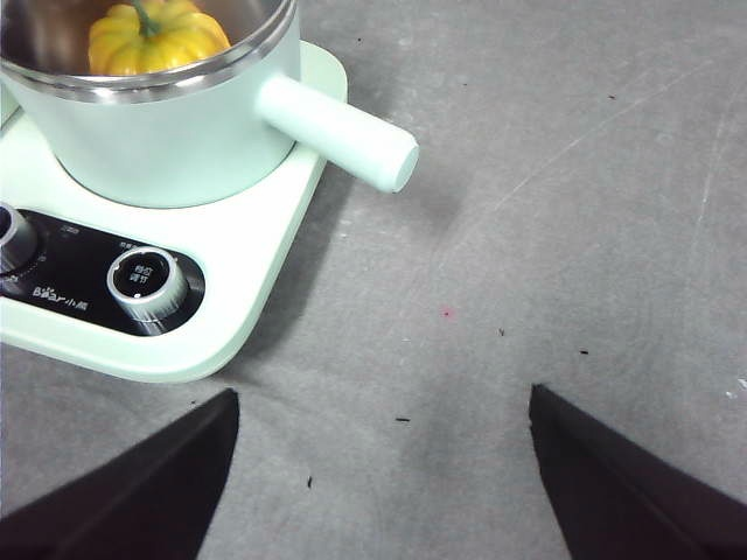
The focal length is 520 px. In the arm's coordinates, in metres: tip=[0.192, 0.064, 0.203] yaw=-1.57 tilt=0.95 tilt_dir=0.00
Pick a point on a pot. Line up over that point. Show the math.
Pot: pixel (188, 134)
Spot straight below the gripper: (380, 527)
Gap right in the picture ≈ -0.096 m
Gap up in the picture ≈ 0.157 m
Picture right, in the arm's axes = (cos(yaw), sin(yaw)) = (cos(-1.57), sin(-1.57)) = (0.001, -1.000)
Picture up, in the arm's axes = (-sin(yaw), cos(yaw)) = (1.000, 0.001)
Move = gap right × picture right + gap up × picture up = -0.096 × (0.001, -1.000) + 0.157 × (1.000, 0.001) = (0.157, 0.096) m
Target = tip + move = (0.192, 0.064) + (0.157, 0.096) = (0.349, 0.160) m
Distance to move = √(0.157² + 0.096²) = 0.184 m
Already lined up (within 0.02 m)? 0.184 ≥ 0.02, so no
